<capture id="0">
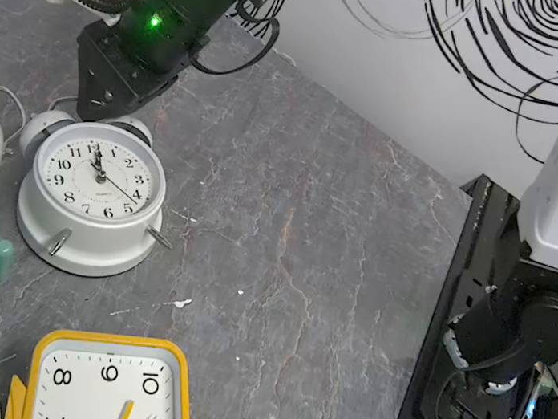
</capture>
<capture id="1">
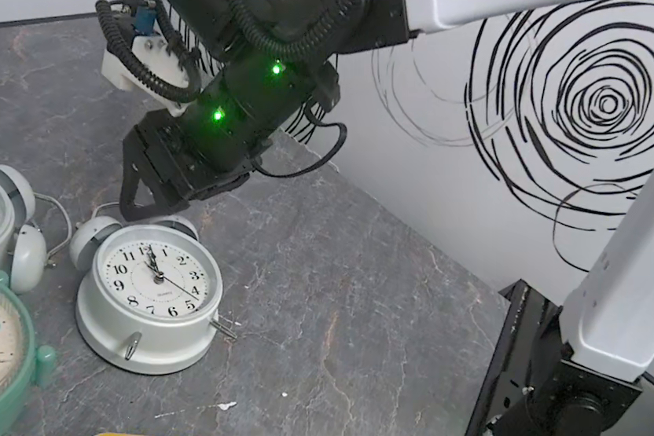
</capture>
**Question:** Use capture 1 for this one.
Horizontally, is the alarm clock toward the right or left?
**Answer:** Left.

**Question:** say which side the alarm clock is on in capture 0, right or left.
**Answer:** Left.

